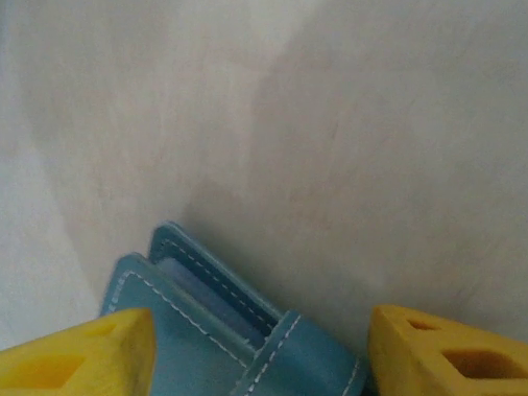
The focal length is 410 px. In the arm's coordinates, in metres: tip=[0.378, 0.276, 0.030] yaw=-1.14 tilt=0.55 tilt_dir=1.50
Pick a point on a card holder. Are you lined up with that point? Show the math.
Card holder: at (241, 362)
Going straight down, the gripper lands at: (260, 329)
Offset right in the picture: about -0.003 m
Offset up in the picture: about -0.005 m
Picture right, in the arm's axes = (cos(yaw), sin(yaw)) = (cos(-1.14), sin(-1.14)) = (0.418, -0.909)
Picture up, in the arm's axes = (-sin(yaw), cos(yaw)) = (0.909, 0.418)
Move = offset right * picture right + offset up * picture up = -0.003 * (0.418, -0.909) + (-0.005) * (0.909, 0.418) = (-0.006, 0.001) m
Target = tip + move = (0.378, 0.276) + (-0.006, 0.001) = (0.372, 0.277) m
Distance to move = sqrt((-0.006)^2 + 0.001^2) = 0.006 m
Lined up (within 0.02 m)? 0.006 < 0.02, so yes
